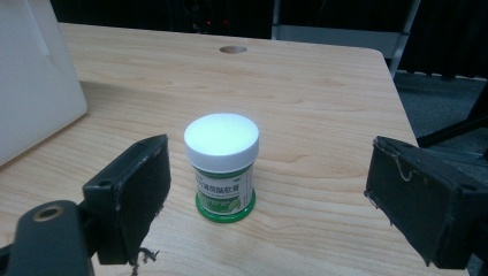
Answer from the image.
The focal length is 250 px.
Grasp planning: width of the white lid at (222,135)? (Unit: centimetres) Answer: About 3.7 centimetres
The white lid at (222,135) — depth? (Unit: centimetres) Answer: About 13.2 centimetres
